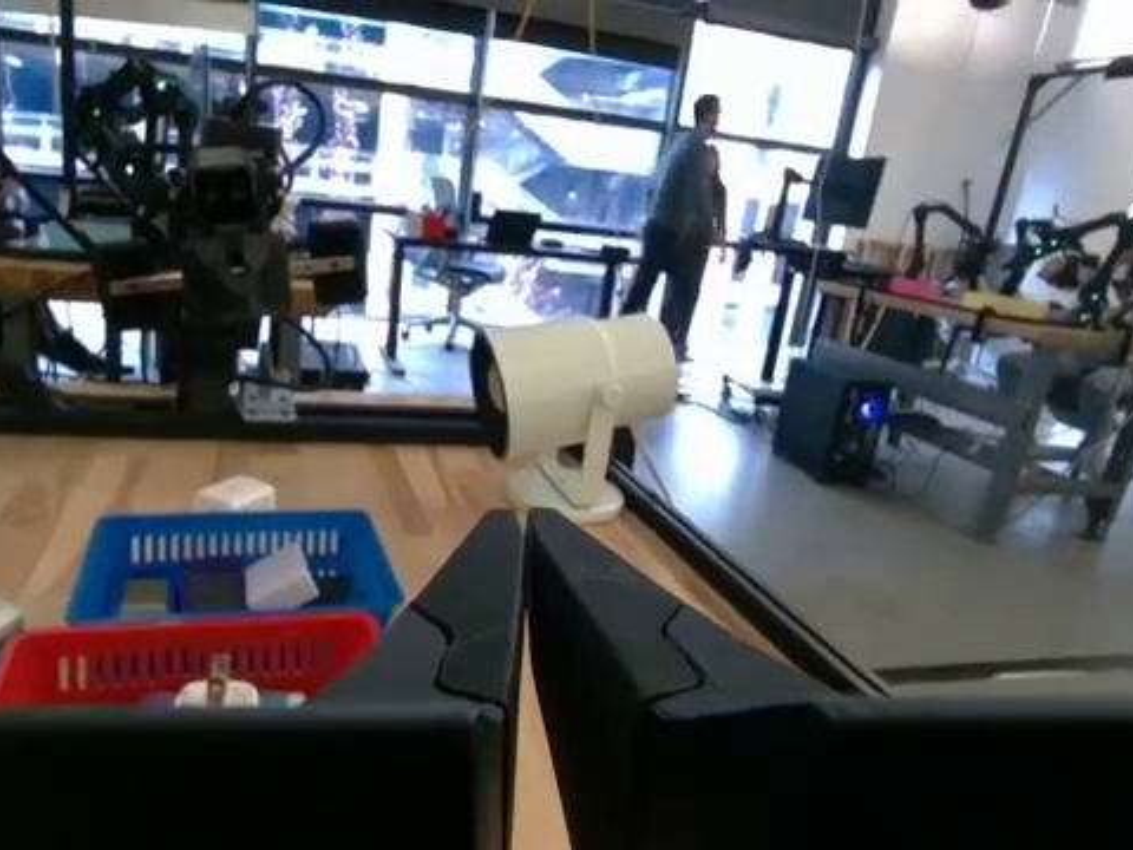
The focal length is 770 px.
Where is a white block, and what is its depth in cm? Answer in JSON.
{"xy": [244, 492], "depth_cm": 55.0}
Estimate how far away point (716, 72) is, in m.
4.437
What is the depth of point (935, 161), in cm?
436.1
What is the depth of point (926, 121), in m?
4.337
